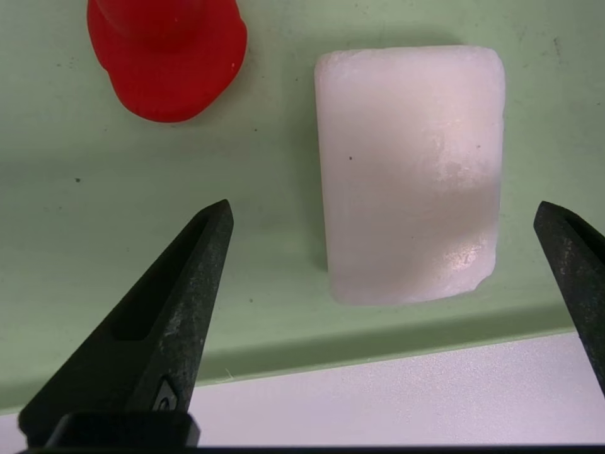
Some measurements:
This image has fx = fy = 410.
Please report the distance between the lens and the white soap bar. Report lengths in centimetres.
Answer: 12.9 cm
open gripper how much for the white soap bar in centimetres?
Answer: 5.9 cm
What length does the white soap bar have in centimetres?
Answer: 8.4 cm
